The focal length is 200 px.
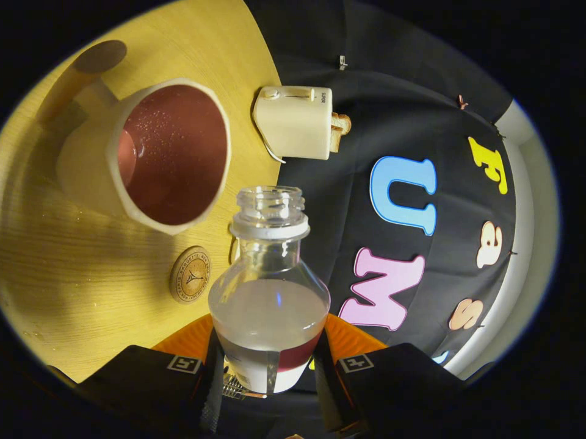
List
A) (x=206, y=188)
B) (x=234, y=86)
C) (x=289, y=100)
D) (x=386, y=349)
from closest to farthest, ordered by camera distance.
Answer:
(x=386, y=349) → (x=206, y=188) → (x=234, y=86) → (x=289, y=100)

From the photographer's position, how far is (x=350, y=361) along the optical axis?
6.6 centimetres

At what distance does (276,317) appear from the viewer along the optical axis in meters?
0.078

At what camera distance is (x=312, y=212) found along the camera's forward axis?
0.686m

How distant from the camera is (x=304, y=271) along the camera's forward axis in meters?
0.096

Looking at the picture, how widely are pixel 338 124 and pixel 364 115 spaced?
44.9cm

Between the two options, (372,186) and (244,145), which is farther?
(372,186)

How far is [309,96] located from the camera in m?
0.308

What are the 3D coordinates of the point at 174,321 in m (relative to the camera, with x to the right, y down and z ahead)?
(-0.148, 0.149, 0.190)

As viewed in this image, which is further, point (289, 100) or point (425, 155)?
point (425, 155)

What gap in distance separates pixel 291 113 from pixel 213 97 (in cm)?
29.5

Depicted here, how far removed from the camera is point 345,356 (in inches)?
2.86

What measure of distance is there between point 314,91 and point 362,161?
0.432 metres

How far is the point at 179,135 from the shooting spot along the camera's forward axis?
3.84 inches

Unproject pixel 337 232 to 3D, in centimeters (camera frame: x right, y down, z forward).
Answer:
(15.4, 5.0, 67.3)

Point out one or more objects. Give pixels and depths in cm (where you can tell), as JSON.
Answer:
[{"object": "cream cup", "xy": [163, 155], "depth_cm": 10.6}, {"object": "cream toaster", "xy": [294, 121], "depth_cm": 33.6}, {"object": "clear glass bottle", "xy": [270, 298]}, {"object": "small round cork coaster", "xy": [190, 274], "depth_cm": 21.7}, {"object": "black cloth wall", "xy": [412, 110], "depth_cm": 68.5}, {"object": "wooden table", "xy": [59, 263]}]

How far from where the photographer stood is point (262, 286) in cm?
8.6

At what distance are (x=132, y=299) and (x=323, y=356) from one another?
0.181 meters
